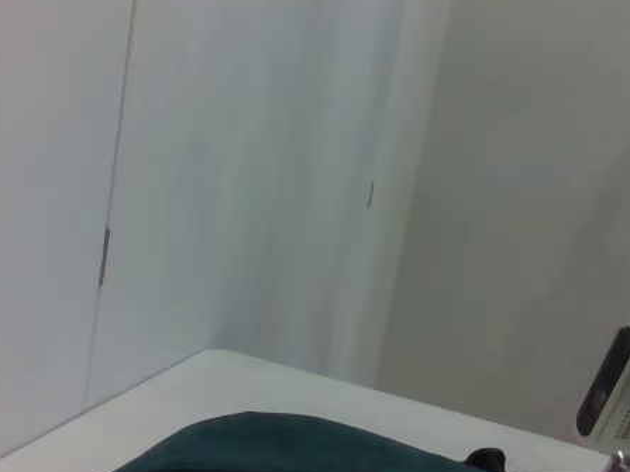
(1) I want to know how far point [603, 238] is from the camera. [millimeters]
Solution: 1465 millimeters
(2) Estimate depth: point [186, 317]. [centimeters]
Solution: 76.8 centimeters
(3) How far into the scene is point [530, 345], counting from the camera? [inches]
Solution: 60.0 inches
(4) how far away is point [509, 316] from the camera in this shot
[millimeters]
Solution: 1533 millimeters
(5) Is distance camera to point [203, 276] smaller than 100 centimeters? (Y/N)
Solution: Y
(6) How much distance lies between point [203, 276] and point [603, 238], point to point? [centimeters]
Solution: 90.4 centimeters
